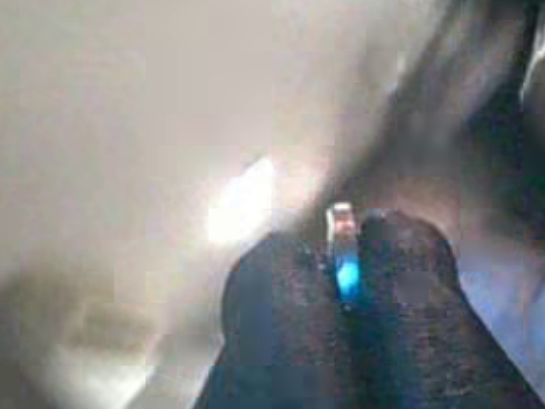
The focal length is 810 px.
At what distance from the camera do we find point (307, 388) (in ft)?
0.217

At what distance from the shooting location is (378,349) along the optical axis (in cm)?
7.2

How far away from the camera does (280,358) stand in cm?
6.9

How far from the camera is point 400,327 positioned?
0.236 ft

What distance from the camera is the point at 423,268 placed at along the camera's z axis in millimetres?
80

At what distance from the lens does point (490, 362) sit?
2.67 inches

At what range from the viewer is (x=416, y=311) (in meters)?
0.073

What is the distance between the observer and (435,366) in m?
0.066

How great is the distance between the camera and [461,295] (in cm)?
7.9
